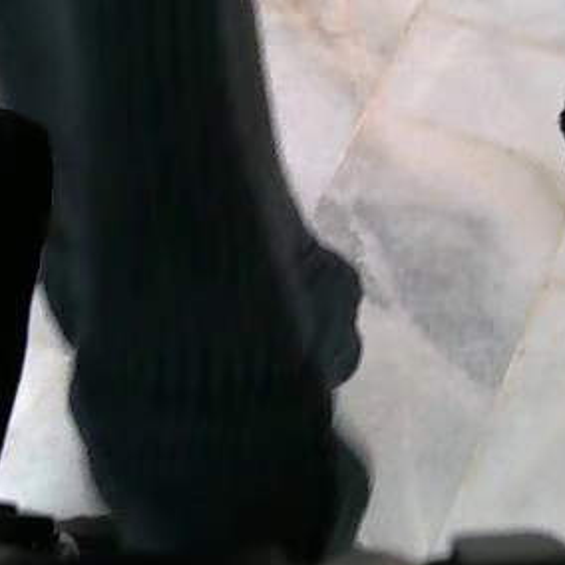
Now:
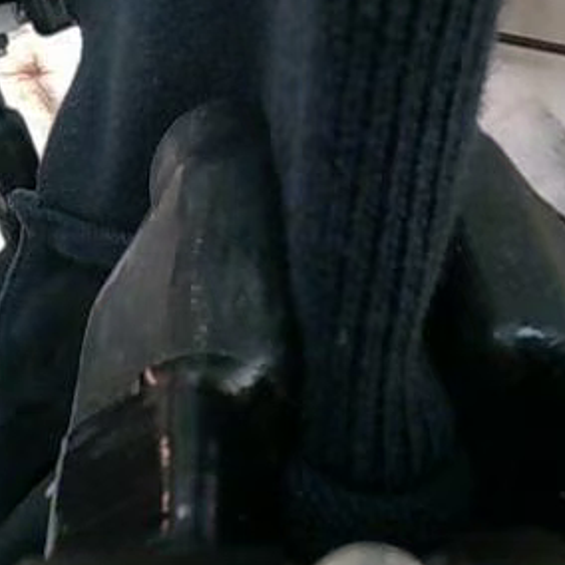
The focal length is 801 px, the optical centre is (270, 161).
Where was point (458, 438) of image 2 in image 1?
moved
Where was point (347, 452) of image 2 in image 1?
moved
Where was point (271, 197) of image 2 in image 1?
moved
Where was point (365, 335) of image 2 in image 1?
moved
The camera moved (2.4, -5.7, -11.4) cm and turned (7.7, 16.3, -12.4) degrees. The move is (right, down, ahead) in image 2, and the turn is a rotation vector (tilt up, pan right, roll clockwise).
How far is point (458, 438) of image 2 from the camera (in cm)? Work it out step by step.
Match in image 1: it moved, so can't triangulate
Estimated depth ≈ 6.4 cm
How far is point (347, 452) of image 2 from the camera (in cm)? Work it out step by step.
Match in image 1: it moved, so can't triangulate
Estimated depth ≈ 6.1 cm
